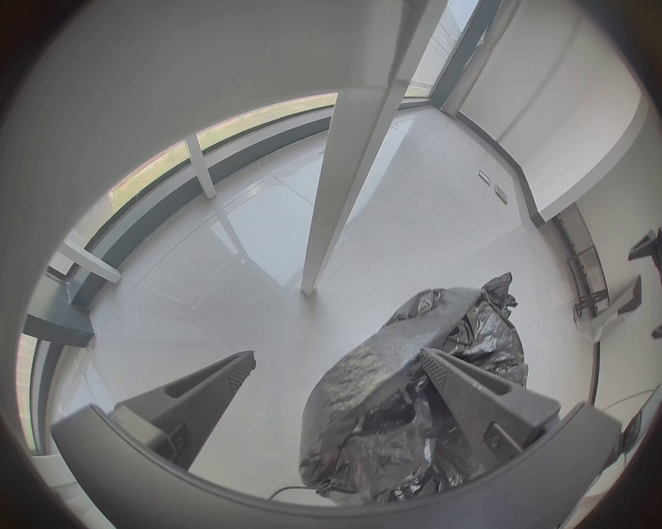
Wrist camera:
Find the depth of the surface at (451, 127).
117.3 cm
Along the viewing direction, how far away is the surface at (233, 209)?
41.7 cm
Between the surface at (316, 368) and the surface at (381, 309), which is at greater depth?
the surface at (381, 309)
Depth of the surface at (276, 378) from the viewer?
29.5 cm
